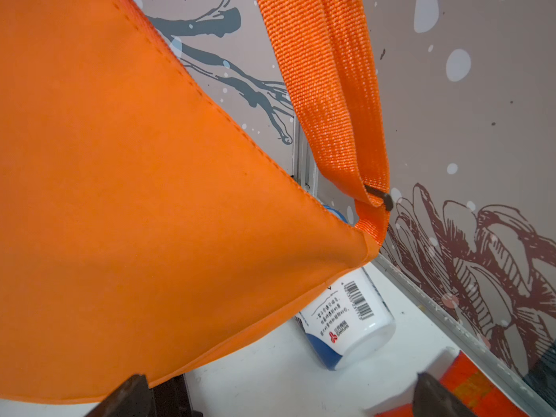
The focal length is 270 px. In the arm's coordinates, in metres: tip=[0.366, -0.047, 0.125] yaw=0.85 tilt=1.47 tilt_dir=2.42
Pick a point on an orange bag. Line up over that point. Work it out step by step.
Orange bag: at (113, 243)
Spot straight below the gripper: below the picture
Gap right in the picture ≈ -0.066 m
Gap up in the picture ≈ 0.034 m
Picture right, in the arm's axes = (cos(yaw), sin(yaw)) = (cos(0.85), sin(0.85)) = (0.660, 0.751)
Picture up, in the arm's axes = (-sin(yaw), cos(yaw)) = (-0.751, 0.660)
Move = gap right × picture right + gap up × picture up = -0.066 × (0.660, 0.751) + 0.034 × (-0.751, 0.660) = (-0.069, -0.027) m
New position = tip + move = (0.366, -0.047) + (-0.069, -0.027) = (0.297, -0.074) m
Length of the move = √((-0.069)² + (-0.027)²) = 0.074 m
Already lined up (within 0.02 m)? 0.074 ≥ 0.02, so no
